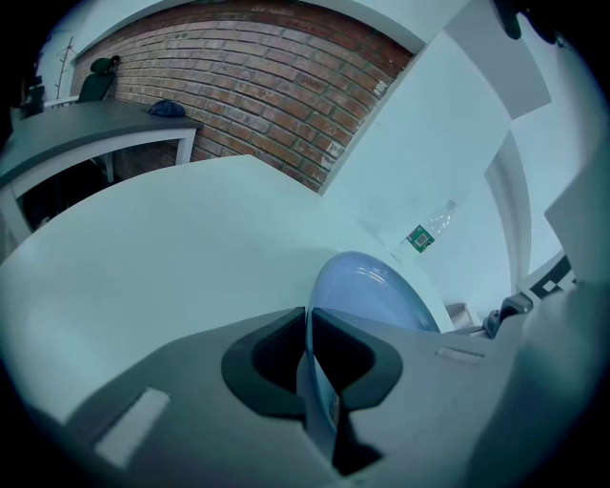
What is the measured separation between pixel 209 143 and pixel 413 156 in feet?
2.71

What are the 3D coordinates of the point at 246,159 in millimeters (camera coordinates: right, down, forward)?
(-160, -215, 338)

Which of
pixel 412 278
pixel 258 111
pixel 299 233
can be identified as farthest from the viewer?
pixel 258 111

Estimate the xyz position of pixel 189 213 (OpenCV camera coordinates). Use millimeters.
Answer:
(-132, -30, 134)

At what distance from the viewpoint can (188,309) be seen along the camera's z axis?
8.3 cm

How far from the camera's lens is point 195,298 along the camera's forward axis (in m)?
0.09

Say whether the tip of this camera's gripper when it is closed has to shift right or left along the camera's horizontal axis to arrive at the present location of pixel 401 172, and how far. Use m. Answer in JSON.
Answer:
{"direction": "right", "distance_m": 0.267}

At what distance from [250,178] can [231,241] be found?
18.0 cm

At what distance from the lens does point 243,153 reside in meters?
0.55

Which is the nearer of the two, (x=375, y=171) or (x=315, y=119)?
(x=375, y=171)

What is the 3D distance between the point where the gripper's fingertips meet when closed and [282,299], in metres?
0.04

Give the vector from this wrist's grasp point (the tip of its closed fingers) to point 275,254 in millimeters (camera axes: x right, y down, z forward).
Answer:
(-45, -36, 60)

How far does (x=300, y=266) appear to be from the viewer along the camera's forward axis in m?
0.18

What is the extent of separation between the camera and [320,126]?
468mm

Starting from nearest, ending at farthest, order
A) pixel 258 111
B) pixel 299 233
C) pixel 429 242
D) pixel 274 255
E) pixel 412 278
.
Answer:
pixel 274 255, pixel 299 233, pixel 429 242, pixel 412 278, pixel 258 111

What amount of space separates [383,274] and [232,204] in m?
0.26

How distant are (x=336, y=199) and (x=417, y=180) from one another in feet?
0.85

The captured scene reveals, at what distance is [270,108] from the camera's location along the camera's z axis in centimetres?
44.3

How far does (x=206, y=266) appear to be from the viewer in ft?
0.37

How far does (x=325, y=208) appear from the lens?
372 millimetres

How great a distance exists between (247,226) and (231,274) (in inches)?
2.87

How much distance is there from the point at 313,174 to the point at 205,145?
1.803 feet

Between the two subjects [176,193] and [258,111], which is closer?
[176,193]

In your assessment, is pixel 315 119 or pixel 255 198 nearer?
pixel 255 198

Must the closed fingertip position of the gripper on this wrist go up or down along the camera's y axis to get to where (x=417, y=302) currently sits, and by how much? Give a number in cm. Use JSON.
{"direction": "down", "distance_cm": 5.4}

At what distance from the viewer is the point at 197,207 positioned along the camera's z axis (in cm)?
14.7

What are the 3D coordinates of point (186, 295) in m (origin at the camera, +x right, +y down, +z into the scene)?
(-0.093, 0.043, 0.088)
